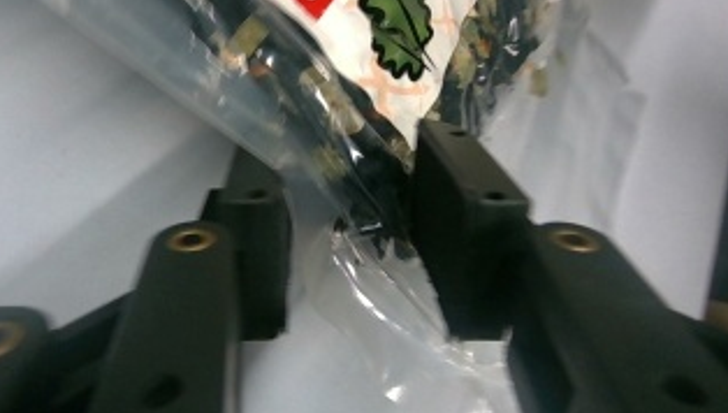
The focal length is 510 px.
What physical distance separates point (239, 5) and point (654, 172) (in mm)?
196

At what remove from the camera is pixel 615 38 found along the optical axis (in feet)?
0.779

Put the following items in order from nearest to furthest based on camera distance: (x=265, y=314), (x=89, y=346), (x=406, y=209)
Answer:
1. (x=89, y=346)
2. (x=265, y=314)
3. (x=406, y=209)

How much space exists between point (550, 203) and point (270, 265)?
0.393ft

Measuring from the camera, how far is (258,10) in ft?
0.292

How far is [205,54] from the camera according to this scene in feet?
0.288

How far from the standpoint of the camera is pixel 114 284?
87 millimetres

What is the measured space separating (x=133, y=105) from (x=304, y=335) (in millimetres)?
59

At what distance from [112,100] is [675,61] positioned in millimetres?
278

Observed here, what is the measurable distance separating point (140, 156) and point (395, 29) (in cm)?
5.9

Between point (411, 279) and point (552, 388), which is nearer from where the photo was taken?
point (552, 388)

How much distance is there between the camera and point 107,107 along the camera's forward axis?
96 millimetres

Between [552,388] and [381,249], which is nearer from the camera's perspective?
[552,388]

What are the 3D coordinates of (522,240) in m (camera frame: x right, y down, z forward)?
(0.024, 0.005, 0.081)

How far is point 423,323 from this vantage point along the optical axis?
0.366 ft

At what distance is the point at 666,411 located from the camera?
0.053 m

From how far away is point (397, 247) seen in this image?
0.107 meters

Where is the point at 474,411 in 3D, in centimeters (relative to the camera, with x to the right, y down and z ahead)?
(2.5, 4.8, 12.2)

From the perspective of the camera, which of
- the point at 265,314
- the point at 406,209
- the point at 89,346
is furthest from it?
the point at 406,209

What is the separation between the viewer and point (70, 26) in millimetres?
95

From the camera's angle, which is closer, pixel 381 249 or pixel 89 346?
pixel 89 346

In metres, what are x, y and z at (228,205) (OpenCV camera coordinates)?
(-0.021, 0.000, 0.077)
